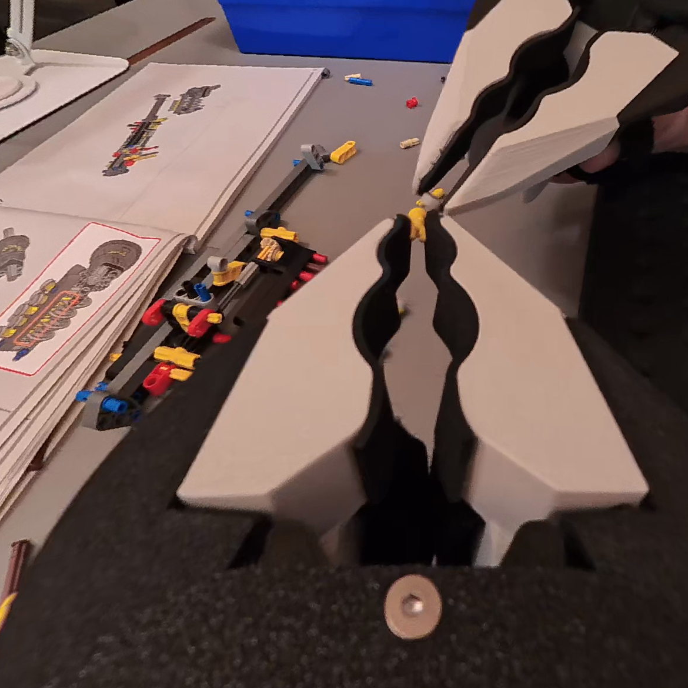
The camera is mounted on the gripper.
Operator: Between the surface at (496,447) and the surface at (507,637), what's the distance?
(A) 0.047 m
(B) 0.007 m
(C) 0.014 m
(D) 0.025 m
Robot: D
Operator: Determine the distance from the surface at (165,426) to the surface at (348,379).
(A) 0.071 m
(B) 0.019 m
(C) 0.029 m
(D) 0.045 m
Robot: C
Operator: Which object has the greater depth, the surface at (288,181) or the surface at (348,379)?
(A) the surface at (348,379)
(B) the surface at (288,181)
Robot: B
